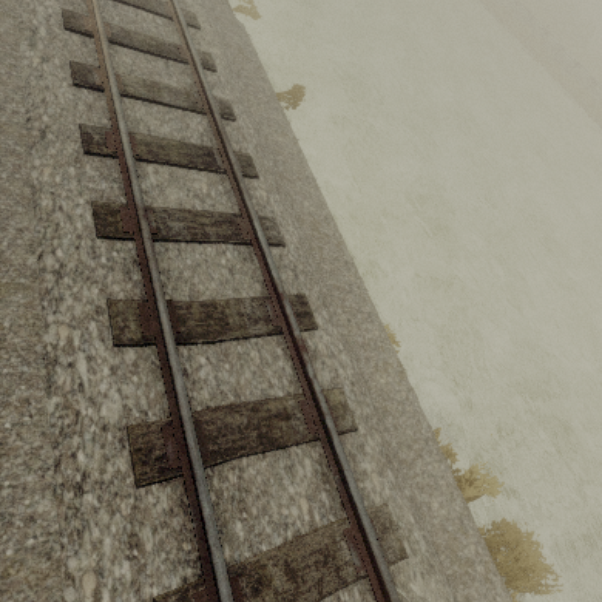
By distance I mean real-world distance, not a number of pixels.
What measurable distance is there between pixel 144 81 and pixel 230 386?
5.31 metres

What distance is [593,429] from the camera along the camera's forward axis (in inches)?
400

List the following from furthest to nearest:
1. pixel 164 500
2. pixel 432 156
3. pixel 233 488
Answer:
pixel 432 156 > pixel 233 488 > pixel 164 500

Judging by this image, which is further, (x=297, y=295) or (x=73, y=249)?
(x=297, y=295)

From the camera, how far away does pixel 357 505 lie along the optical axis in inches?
208

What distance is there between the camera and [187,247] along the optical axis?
21.3 ft

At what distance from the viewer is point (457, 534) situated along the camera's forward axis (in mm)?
6066

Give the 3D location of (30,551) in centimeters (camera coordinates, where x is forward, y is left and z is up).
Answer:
(430, 203, -189)

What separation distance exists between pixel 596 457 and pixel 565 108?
25.8m

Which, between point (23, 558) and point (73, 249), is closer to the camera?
point (23, 558)

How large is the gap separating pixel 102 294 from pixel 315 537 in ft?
10.9

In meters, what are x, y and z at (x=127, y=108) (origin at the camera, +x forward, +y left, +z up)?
(7.48, 2.54, 2.89)

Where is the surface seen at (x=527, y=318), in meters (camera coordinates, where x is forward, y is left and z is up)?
(11.68, -5.60, -0.42)

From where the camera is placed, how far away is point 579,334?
1239 centimetres

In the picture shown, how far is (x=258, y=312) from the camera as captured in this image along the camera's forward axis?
6351 mm

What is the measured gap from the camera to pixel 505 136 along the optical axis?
19.2 m

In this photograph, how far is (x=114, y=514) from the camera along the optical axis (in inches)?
179

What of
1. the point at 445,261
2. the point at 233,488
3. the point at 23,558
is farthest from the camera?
the point at 445,261

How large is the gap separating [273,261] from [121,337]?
218cm

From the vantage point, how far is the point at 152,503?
4697 mm

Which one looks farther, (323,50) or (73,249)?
(323,50)
